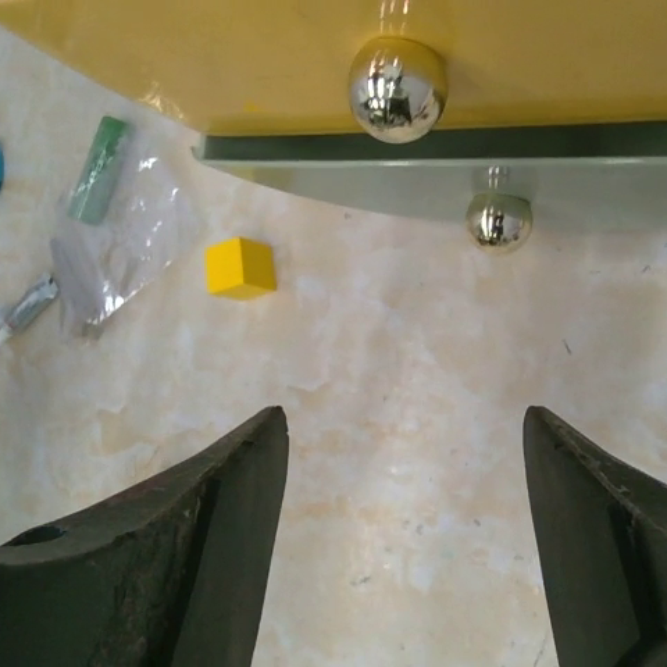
(1) narrower than 1 cm, the knob at (398, 68)? Return a boolean.
Solution: false
